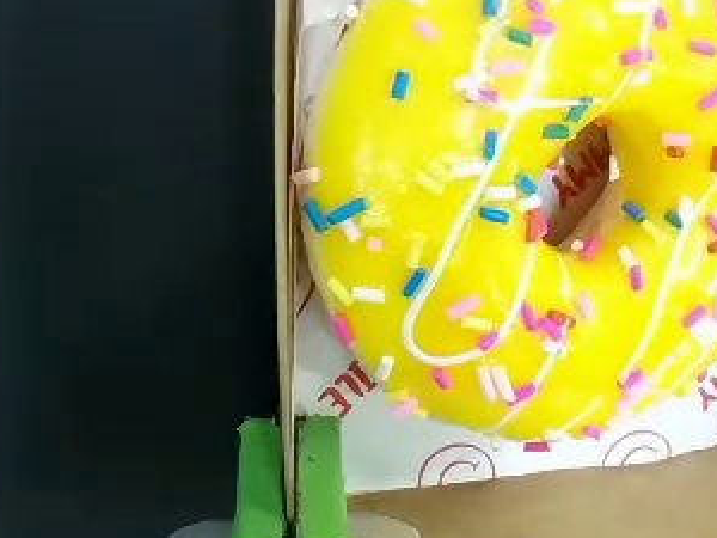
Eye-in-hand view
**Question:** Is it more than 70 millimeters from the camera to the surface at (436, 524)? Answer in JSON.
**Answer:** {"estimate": true}

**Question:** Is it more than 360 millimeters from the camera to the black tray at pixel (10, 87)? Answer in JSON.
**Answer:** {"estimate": false}

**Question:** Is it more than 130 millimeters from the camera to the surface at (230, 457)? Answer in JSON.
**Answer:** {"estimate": true}

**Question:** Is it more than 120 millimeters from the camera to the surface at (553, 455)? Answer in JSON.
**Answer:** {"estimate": true}

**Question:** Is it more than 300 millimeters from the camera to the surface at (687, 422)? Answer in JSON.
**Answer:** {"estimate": false}

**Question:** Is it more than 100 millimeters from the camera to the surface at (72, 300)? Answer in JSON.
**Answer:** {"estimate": true}

